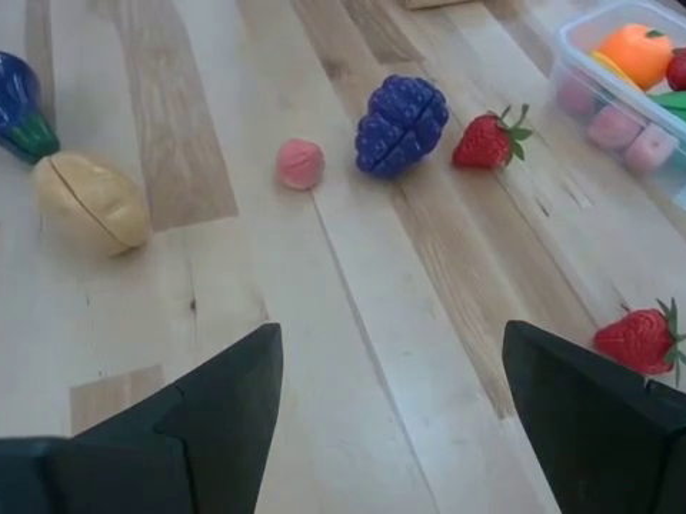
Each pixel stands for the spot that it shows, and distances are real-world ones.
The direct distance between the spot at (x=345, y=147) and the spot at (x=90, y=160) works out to 14.7 centimeters.
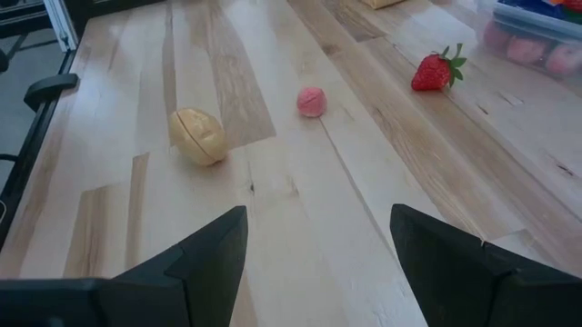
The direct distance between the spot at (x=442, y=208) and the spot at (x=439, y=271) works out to 14.7 centimeters.
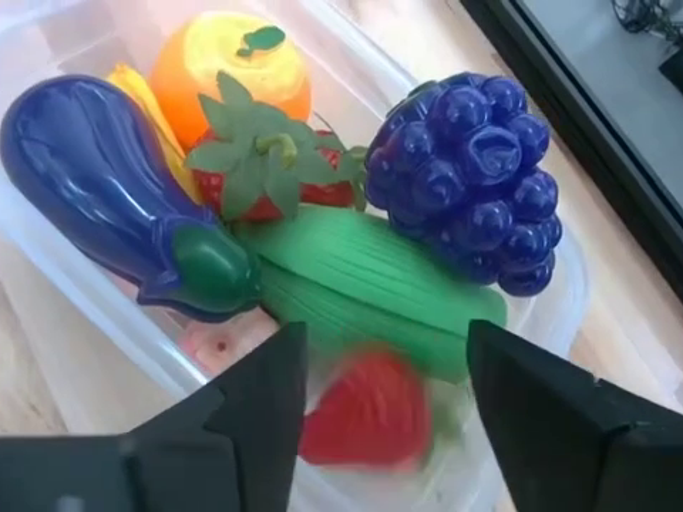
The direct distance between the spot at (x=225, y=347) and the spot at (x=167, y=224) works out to 4.7 centimeters.
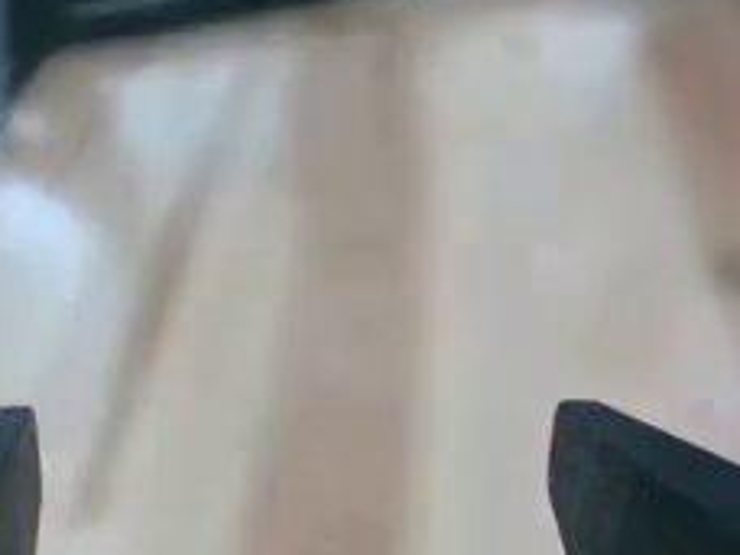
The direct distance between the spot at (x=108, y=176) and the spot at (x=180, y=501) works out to 21.9 centimeters.
